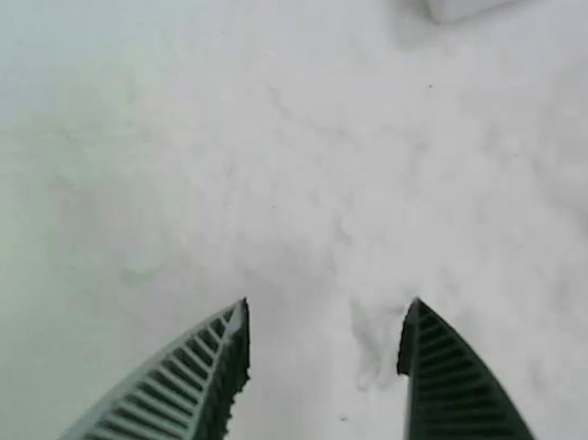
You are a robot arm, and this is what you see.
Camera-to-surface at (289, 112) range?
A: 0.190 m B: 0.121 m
A

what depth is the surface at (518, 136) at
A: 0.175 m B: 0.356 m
A

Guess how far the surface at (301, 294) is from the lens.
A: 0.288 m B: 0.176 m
B

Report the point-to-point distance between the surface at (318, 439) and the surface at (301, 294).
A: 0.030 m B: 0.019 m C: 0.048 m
C

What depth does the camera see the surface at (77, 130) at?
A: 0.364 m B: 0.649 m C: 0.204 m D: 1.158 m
C

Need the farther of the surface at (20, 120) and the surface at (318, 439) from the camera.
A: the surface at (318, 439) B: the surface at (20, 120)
B

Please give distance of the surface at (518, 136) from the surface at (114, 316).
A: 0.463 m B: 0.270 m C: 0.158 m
C

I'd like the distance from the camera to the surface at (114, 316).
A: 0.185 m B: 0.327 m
A

